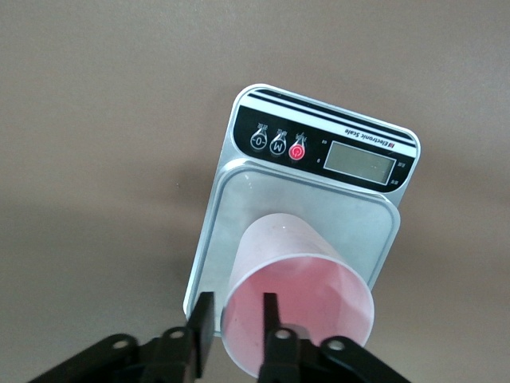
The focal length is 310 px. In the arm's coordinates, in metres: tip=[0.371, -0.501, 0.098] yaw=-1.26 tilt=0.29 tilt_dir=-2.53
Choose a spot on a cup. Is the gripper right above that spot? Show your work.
Cup: at (295, 296)
Where the gripper would land: (237, 306)
Gap right in the picture ≈ 0.041 m
Gap up in the picture ≈ -0.030 m (measured parallel to the ground, though from here the point appears above the landing spot)
Picture right, in the arm's axes = (cos(yaw), sin(yaw)) = (cos(-1.26), sin(-1.26)) = (0.306, -0.952)
Picture up, in the arm's axes = (-sin(yaw), cos(yaw)) = (0.952, 0.306)
Move = gap right · picture right + gap up · picture up = 0.041 · (0.306, -0.952) + (-0.030) · (0.952, 0.306) = (-0.016, -0.048) m
New position = tip + move = (0.371, -0.501) + (-0.016, -0.048) = (0.355, -0.549) m
Length of the move = √((-0.016)² + (-0.048)²) = 0.051 m
Lined up (within 0.02 m)? 0.051 ≥ 0.02, so no
